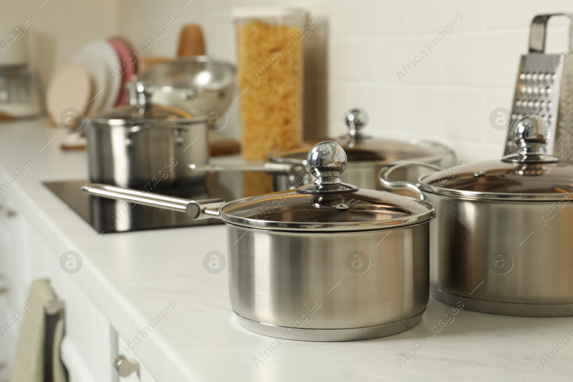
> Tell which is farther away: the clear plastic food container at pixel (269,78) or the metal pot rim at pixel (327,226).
the clear plastic food container
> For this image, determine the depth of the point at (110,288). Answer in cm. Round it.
93 centimetres
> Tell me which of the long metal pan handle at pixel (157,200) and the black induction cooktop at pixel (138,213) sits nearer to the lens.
the long metal pan handle
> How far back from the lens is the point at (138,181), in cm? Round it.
143 centimetres
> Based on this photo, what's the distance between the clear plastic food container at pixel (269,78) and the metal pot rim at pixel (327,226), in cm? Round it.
93 centimetres
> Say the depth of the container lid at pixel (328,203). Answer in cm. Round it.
79 centimetres
